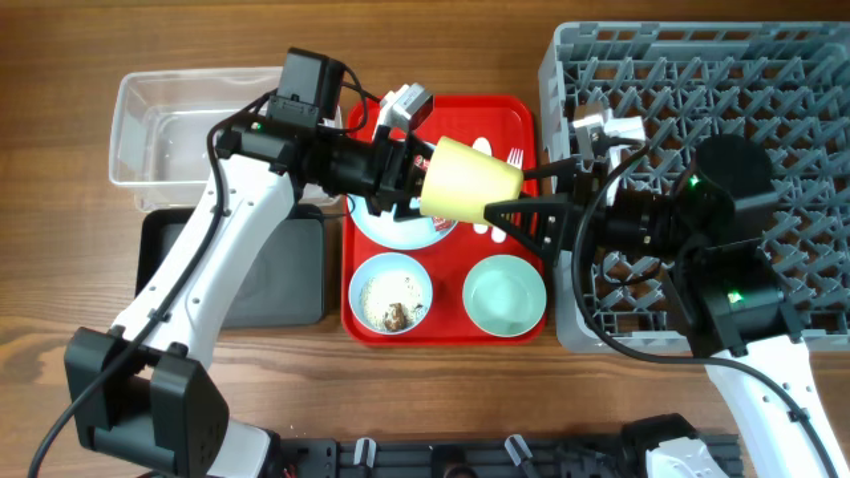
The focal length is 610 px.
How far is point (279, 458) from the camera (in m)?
0.708
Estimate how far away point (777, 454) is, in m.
0.437
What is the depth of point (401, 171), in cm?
57.5
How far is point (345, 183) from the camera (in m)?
0.604
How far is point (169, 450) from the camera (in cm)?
43.8
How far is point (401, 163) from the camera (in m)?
0.577
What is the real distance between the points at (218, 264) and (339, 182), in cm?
18.1
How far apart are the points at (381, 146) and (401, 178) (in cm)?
4.9
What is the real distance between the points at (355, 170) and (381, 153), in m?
0.034
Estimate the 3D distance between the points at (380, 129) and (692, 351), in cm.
34.0
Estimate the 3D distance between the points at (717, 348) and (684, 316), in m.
0.033
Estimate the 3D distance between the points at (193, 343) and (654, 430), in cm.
52.8
